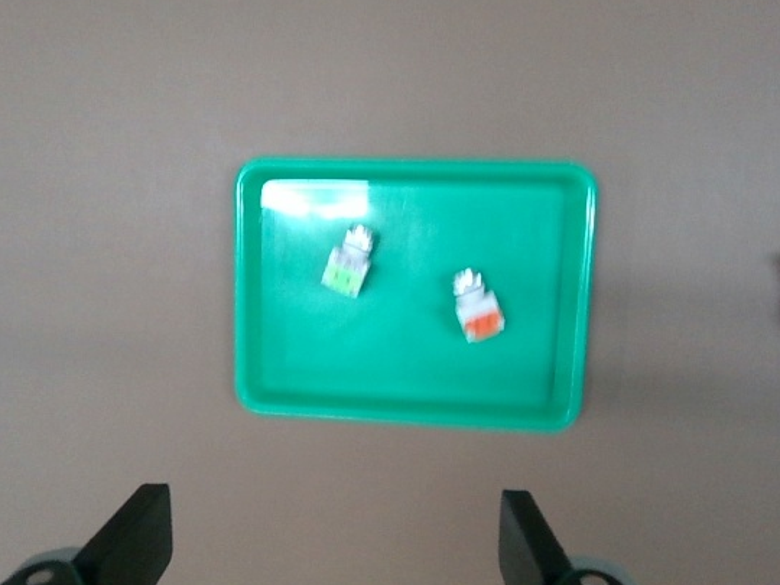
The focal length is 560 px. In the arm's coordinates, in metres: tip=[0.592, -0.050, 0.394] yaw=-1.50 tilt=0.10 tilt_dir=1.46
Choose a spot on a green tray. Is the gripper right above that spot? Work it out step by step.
Green tray: pixel (384, 354)
Where the gripper would land: (399, 344)
Offset right in the picture ~ -0.015 m
Offset up in the picture ~ -0.010 m
Picture right, in the arm's axes = (cos(yaw), sin(yaw)) = (cos(-1.50), sin(-1.50)) = (0.071, -0.997)
Picture up, in the arm's axes = (-sin(yaw), cos(yaw)) = (0.997, 0.071)
Move = offset right * picture right + offset up * picture up = -0.015 * (0.071, -0.997) + (-0.010) * (0.997, 0.071) = (-0.011, 0.014) m
Target = tip + move = (0.592, -0.050) + (-0.011, 0.014) = (0.581, -0.036) m
Distance to move = sqrt((-0.011)**2 + 0.014**2) = 0.018 m
Lined up (within 0.02 m)? 0.018 < 0.02, so yes
